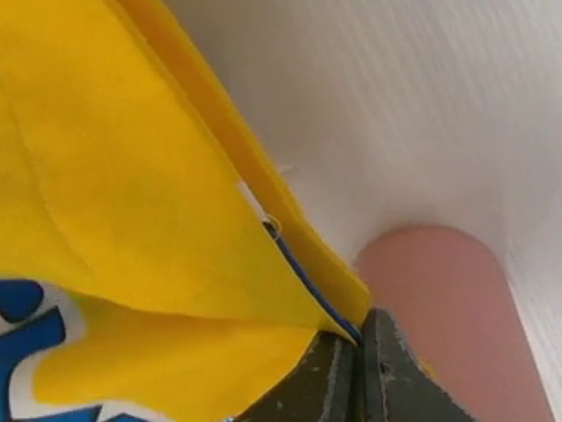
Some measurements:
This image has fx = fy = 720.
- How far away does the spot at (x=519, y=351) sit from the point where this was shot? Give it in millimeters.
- It's roughly 203 millimeters from the lens.
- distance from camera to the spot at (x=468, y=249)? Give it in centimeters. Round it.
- Depth: 24 centimeters.
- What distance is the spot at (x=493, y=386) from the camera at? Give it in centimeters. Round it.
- 18 centimeters or so.
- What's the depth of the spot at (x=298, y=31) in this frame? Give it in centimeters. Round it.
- Somewhere near 22 centimeters.
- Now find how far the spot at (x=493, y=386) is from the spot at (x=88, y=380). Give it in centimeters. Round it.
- ~13 centimeters
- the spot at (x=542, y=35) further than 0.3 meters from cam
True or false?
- False.
